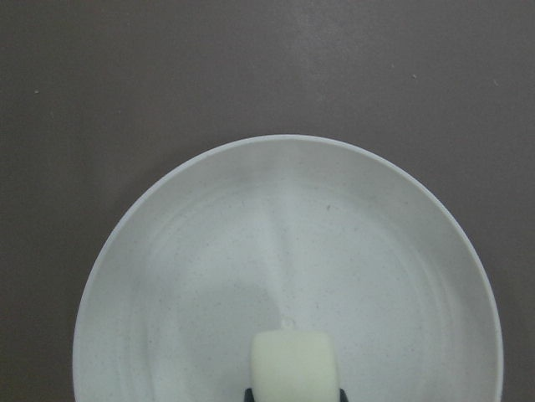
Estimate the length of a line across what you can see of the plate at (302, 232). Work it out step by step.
Actual size ≈ 18.6 cm
Opposite edges: (93, 268), (482, 268)
Size in pixels = 482 - 93 = 389 px
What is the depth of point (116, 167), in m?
0.215
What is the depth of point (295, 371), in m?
0.130
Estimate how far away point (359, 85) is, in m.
0.234
